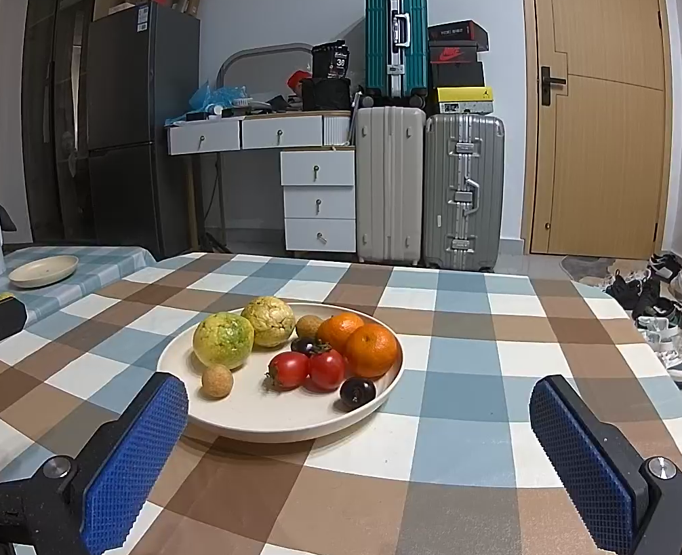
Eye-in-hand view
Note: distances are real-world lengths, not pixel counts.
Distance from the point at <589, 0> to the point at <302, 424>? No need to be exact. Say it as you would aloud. Two hundred sixty-three centimetres.
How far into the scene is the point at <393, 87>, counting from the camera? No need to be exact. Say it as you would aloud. One hundred seventy-one centimetres.
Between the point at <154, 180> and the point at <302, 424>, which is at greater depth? The point at <154, 180>.
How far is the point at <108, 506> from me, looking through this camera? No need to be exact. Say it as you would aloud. Six centimetres.
